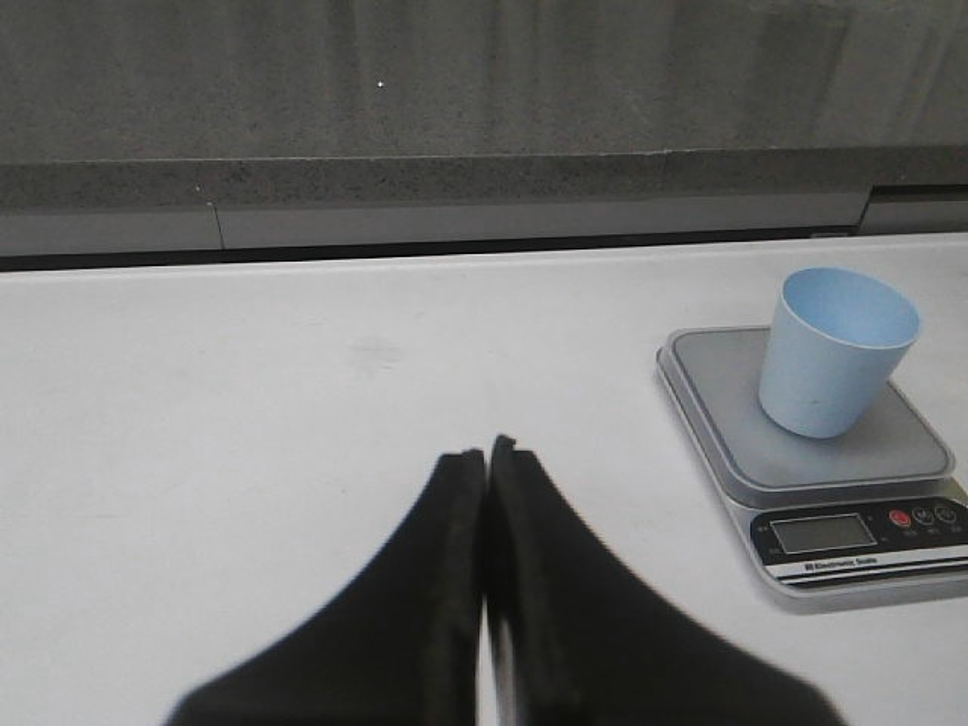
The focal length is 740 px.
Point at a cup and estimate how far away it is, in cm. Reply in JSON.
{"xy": [822, 394], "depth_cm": 42.3}
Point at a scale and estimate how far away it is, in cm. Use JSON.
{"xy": [852, 521], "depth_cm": 42.4}
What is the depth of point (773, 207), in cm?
68.7
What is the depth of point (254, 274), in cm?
62.0
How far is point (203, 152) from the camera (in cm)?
57.8
